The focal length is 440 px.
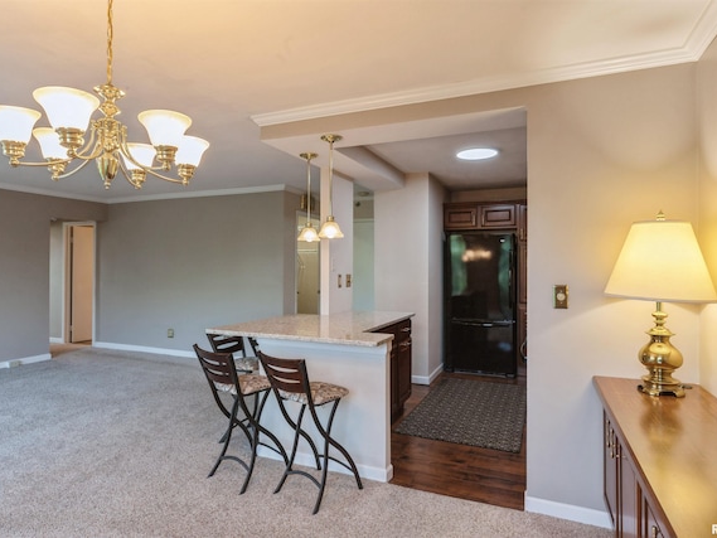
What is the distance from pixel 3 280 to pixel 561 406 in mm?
6476

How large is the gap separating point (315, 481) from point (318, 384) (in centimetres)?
54

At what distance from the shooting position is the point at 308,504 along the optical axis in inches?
94.9

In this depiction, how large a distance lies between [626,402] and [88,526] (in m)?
2.59

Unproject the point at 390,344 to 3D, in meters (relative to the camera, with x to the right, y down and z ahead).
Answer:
(0.20, 0.49, 2.84)

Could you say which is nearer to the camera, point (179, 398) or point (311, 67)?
point (311, 67)

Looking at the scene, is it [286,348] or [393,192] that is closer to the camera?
[286,348]

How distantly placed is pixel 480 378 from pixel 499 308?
33.3 inches

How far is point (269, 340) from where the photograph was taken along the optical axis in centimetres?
309

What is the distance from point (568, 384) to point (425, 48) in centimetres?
182

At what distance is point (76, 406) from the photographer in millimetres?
4041

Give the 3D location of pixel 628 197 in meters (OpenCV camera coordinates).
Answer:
(1.33, -0.35, 2.19)

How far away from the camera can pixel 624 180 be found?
220cm

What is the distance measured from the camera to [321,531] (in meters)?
2.17

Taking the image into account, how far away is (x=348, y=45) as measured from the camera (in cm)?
206

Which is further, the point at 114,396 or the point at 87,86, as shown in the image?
the point at 114,396

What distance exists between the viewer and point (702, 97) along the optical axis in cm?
202

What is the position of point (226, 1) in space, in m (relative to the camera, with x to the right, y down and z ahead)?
(-0.52, -1.04, 1.70)

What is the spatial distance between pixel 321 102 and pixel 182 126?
4.17ft

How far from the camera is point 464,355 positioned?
5314 millimetres

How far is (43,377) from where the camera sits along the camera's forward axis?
507cm

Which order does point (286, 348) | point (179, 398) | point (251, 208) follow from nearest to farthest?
point (286, 348), point (179, 398), point (251, 208)

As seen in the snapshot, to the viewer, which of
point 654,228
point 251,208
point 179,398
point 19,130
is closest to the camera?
point 19,130
